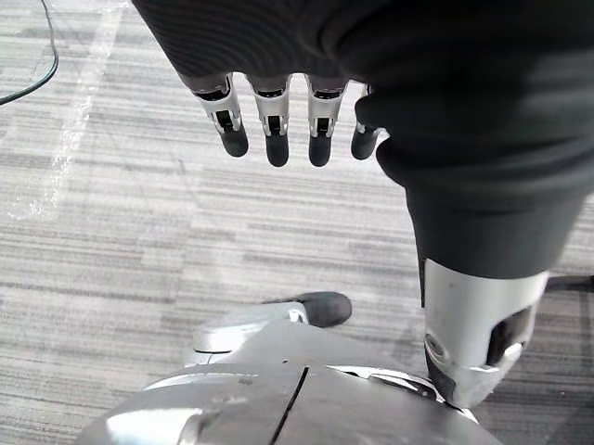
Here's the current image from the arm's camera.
[INFO] pixel (518, 379) depth estimate: 51.3 centimeters
[INFO] pixel (396, 340) depth (from camera): 53.0 centimeters
[INFO] distant one of pixel (264, 77), pixel (575, 327): pixel (575, 327)
[INFO] 3D distance between pixel (289, 408) and pixel (518, 379): 59.2 centimeters
[INFO] pixel (230, 59) ↔ pixel (264, 77) distance: 1.2 centimeters
